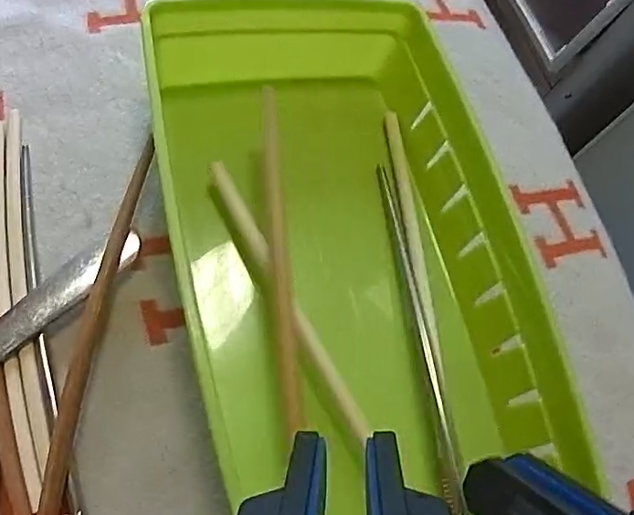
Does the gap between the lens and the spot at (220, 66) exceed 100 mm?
Yep
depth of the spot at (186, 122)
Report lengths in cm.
22.5 cm
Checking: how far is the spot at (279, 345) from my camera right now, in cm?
19.4 cm
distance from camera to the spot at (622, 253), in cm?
62.0 cm
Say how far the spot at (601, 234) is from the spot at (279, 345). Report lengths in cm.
18.1 cm
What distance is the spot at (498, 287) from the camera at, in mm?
200 mm
